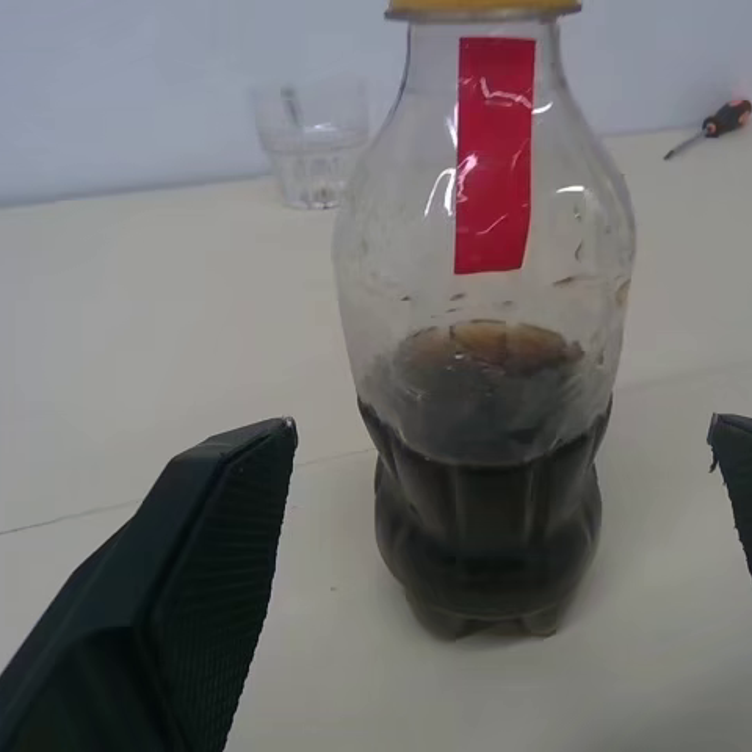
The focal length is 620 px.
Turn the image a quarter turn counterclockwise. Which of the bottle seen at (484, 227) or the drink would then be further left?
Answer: the bottle
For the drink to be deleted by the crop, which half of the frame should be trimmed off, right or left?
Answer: right
